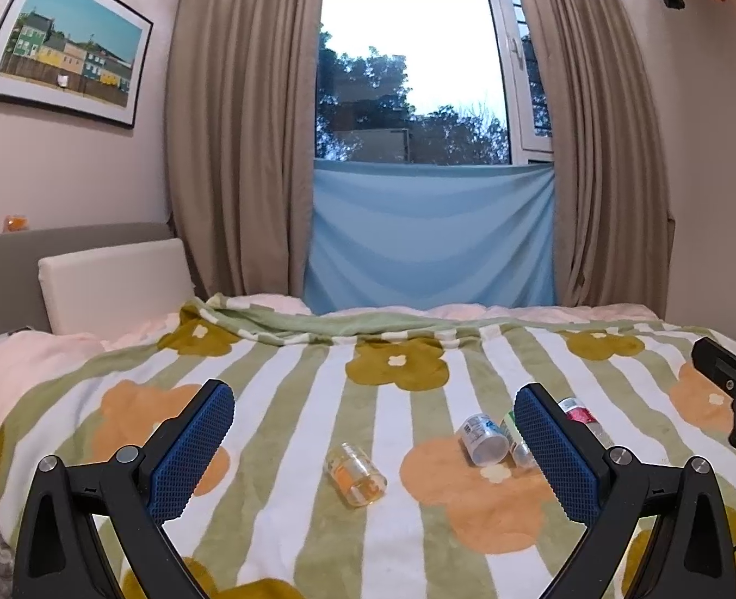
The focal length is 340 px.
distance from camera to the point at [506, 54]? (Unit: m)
1.018

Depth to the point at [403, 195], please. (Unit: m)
1.201

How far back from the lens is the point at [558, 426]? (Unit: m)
0.077

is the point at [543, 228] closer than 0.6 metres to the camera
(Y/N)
N.

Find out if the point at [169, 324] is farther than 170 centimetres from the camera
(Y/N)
N.

